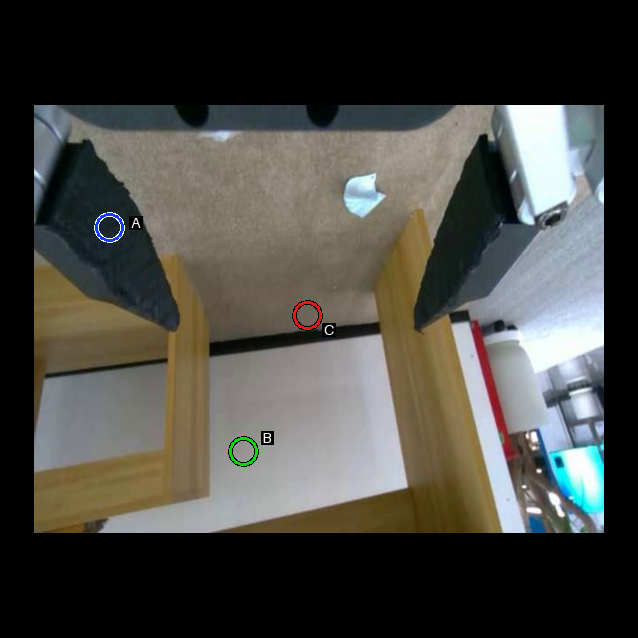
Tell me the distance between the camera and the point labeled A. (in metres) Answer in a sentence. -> The point labeled A has a depth from the camera of 0.09 m.
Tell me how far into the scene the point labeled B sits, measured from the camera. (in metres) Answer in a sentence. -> The point labeled B has a depth from the camera of 1.18 m.
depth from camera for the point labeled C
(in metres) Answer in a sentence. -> The photo places the point labeled C at a depth of 1.22 m.
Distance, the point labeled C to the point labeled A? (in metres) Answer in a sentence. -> The distance separating the point labeled C and the point labeled A is roughly 1.13 m.
